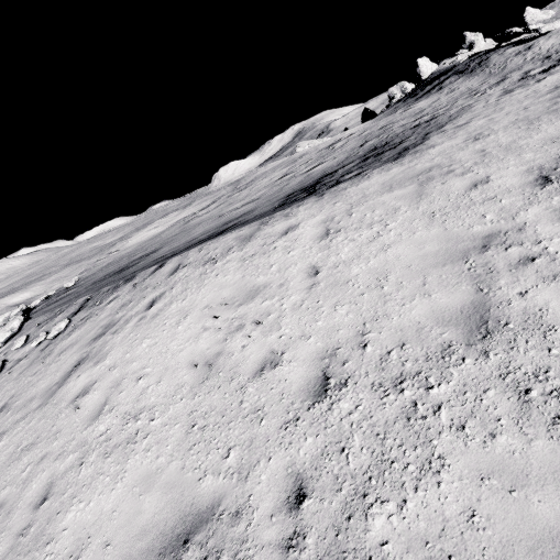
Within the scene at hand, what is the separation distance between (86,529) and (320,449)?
324 cm

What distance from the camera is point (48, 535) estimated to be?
452cm

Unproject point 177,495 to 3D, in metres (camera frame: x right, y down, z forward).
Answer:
(-1.28, 2.67, 4.28)

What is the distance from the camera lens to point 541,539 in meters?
2.89

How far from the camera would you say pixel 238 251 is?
8951 millimetres

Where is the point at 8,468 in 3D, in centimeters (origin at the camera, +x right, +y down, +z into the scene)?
(-498, 344, 606)

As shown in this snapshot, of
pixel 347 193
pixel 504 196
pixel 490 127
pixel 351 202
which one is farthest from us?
pixel 490 127

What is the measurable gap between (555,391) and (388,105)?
4637 centimetres

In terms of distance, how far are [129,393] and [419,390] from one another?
4818 millimetres

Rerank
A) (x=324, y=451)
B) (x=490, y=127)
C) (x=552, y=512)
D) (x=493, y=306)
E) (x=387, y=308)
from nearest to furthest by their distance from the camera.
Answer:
1. (x=552, y=512)
2. (x=324, y=451)
3. (x=493, y=306)
4. (x=387, y=308)
5. (x=490, y=127)

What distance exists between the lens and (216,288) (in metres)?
7.92

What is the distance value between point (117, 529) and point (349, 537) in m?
2.89

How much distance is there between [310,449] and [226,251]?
236 inches

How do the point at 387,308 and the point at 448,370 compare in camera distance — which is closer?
the point at 448,370

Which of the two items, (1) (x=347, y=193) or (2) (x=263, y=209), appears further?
(2) (x=263, y=209)

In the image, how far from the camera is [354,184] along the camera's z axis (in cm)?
1046

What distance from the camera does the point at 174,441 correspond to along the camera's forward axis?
500 centimetres

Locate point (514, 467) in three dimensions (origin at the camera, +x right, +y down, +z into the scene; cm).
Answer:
(206, 166, 332)

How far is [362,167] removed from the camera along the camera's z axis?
12962 mm

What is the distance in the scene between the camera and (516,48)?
26.0 metres

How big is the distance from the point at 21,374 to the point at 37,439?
3.76 meters

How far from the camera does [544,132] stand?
29.8ft

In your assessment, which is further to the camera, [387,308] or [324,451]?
[387,308]
